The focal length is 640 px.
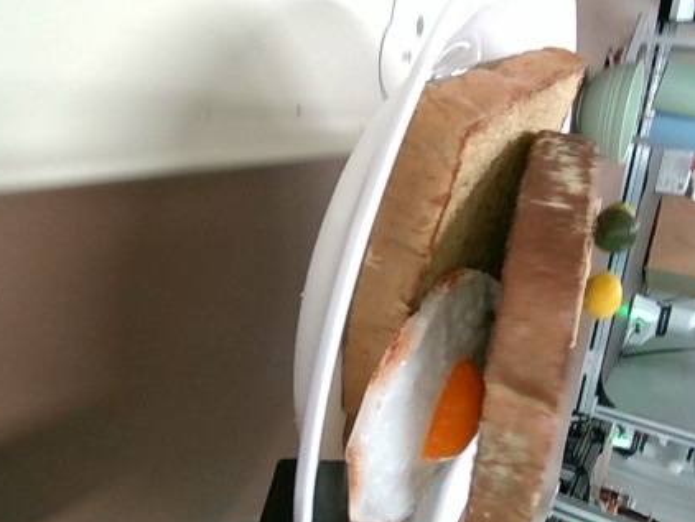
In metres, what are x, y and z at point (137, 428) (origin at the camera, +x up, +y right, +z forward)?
(-0.054, -0.068, 0.205)

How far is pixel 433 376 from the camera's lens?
17.2 cm

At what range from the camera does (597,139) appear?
2.401ft

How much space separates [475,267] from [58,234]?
11.2 cm

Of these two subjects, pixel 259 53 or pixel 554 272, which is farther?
pixel 259 53

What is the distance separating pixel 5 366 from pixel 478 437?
12.4 cm

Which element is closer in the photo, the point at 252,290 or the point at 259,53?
the point at 259,53

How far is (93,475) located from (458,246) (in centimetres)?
12.9

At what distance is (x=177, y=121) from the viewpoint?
0.619 ft

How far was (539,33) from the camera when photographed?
21.2cm

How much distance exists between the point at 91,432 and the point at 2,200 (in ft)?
0.249

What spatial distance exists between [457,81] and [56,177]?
101 millimetres

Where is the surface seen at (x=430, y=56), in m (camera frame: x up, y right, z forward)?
(0.043, 0.017, 0.134)

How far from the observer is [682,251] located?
107.61 inches

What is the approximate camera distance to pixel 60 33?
15.0cm

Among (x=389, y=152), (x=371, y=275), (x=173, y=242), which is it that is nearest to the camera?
(x=389, y=152)

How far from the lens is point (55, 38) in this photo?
150 millimetres

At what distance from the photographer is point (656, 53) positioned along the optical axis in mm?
994

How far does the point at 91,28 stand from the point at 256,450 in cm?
18.1

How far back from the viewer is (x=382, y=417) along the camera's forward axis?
155 millimetres

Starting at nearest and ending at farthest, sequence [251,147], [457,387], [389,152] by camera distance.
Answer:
[389,152], [457,387], [251,147]

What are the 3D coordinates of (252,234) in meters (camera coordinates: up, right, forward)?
(0.010, -0.035, 0.236)
